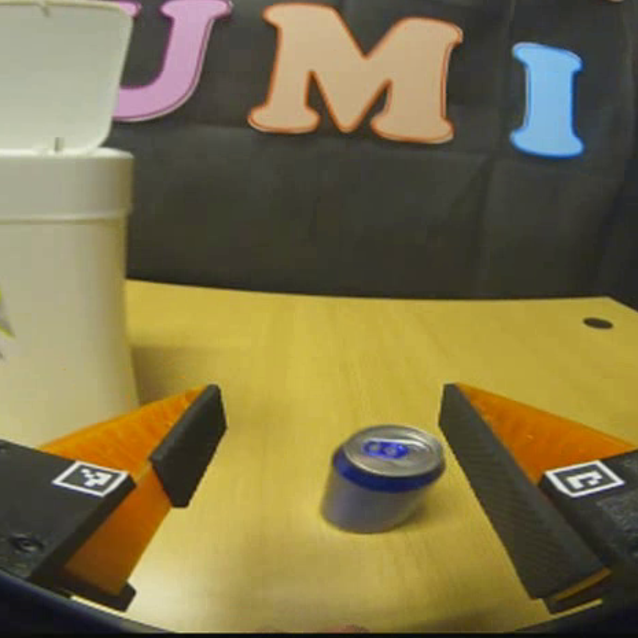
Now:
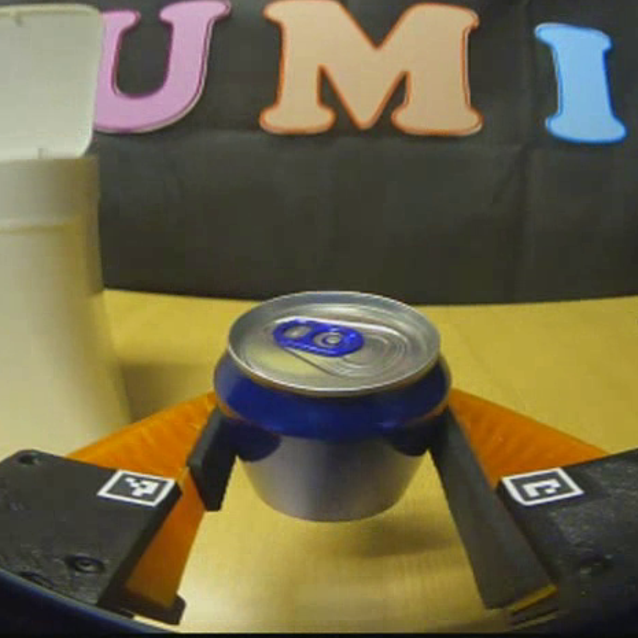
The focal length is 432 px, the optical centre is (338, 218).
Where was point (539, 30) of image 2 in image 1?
[517, 49]
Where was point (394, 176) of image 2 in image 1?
[368, 177]
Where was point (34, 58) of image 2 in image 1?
[60, 49]
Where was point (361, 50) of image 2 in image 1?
[351, 57]
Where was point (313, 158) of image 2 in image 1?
[294, 156]
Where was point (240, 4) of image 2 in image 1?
[241, 5]
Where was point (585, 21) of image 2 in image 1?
[560, 42]
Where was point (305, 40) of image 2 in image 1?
[299, 44]
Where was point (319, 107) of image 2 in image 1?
[305, 109]
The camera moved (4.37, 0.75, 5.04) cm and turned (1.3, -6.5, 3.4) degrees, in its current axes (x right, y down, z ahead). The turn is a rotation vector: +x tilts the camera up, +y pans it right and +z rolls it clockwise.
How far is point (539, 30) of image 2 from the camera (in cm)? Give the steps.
In image 1: (517, 49)
Lens distortion: too large to triangulate
Depth ≈ 64.9 cm
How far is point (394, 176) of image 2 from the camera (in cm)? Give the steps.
In image 1: (368, 177)
Lens distortion: too large to triangulate
Depth ≈ 68.8 cm
